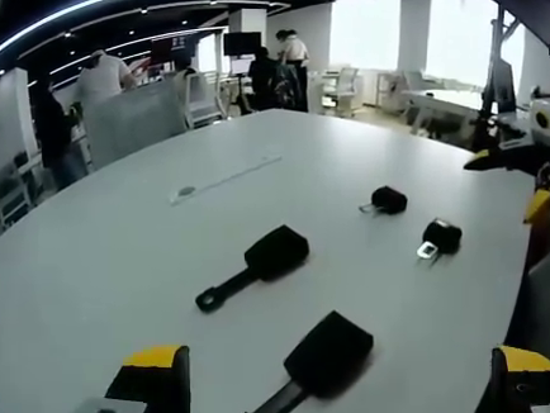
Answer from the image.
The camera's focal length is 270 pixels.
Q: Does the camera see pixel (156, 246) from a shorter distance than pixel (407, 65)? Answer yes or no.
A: Yes.
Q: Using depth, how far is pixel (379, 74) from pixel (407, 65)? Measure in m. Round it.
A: 0.54
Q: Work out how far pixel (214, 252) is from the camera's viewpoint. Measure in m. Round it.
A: 0.38
